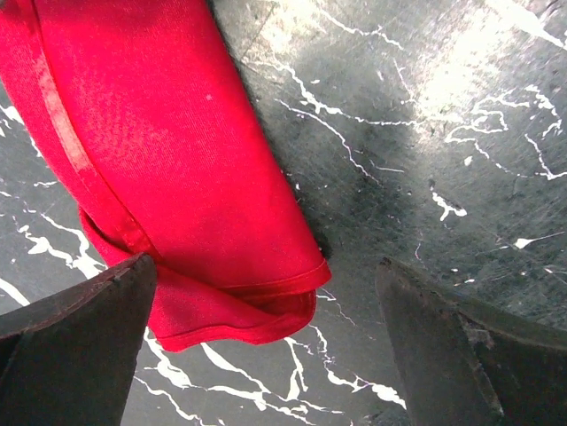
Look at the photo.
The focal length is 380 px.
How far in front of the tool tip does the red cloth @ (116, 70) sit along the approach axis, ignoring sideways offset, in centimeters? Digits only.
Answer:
3.8
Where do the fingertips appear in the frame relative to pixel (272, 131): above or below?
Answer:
below
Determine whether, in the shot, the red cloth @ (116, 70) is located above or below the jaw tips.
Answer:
above
